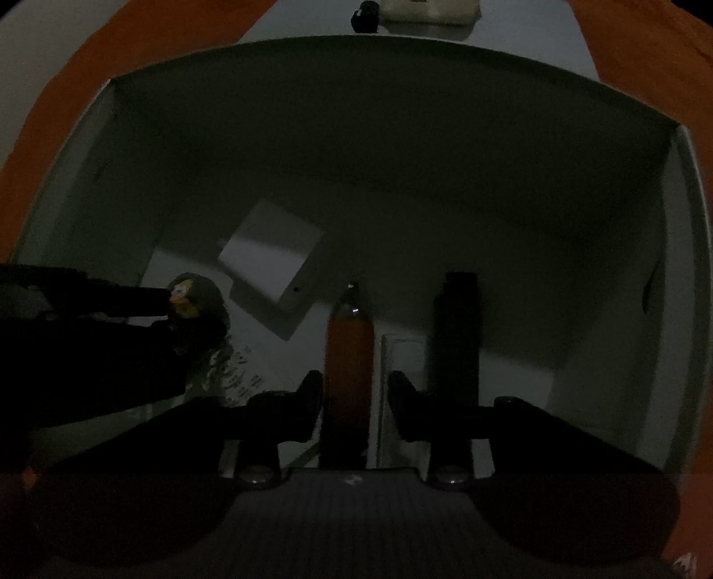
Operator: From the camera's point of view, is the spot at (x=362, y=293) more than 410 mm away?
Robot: no
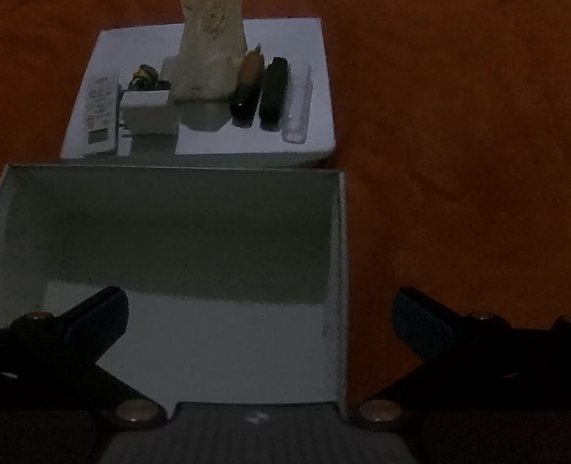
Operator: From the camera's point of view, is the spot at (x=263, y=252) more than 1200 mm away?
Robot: no
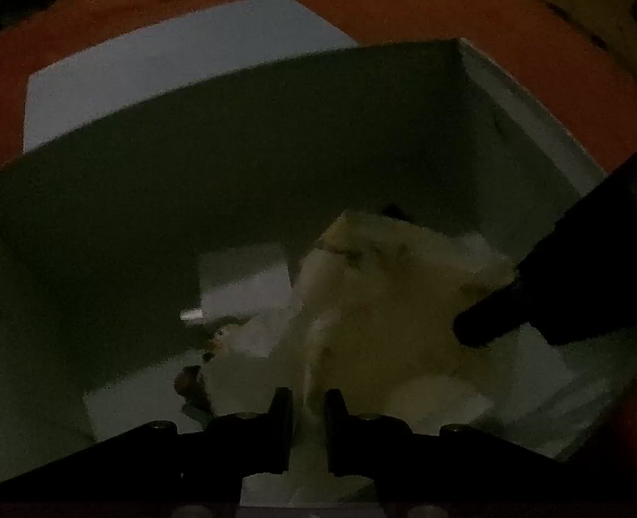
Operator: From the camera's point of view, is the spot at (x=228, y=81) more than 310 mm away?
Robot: no
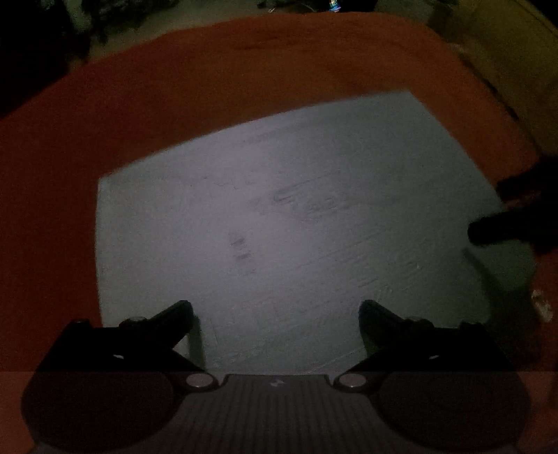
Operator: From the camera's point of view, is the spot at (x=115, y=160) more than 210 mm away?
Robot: yes
